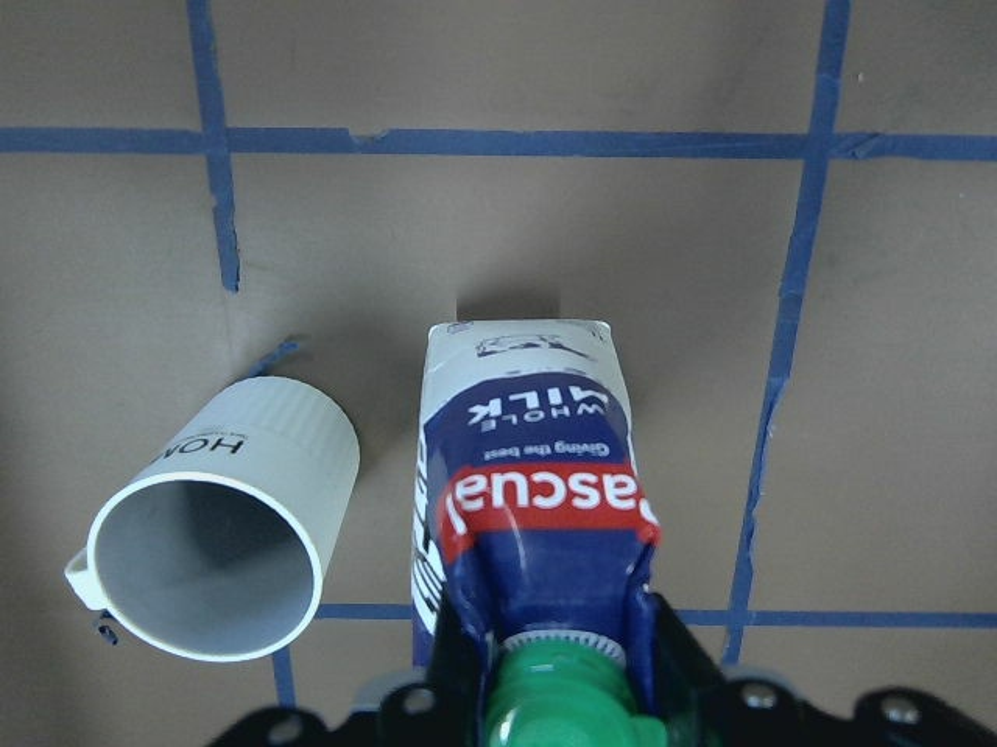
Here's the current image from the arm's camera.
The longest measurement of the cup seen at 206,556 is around 12.2 centimeters.
